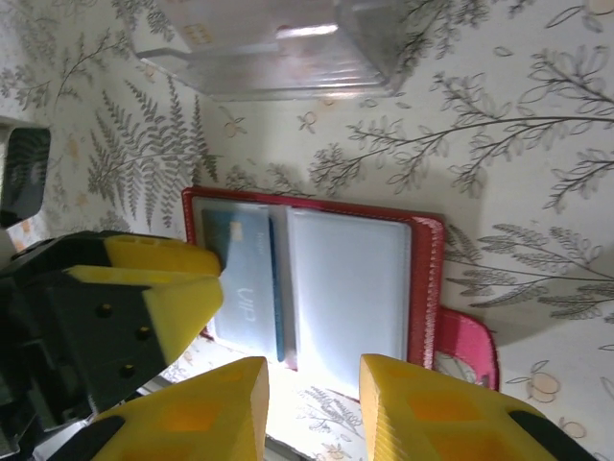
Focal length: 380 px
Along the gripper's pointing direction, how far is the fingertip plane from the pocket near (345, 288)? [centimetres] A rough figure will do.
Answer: 8 cm
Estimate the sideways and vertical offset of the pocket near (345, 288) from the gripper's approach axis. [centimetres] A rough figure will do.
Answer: 2 cm right, 3 cm down
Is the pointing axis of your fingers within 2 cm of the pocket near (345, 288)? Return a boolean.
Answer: false
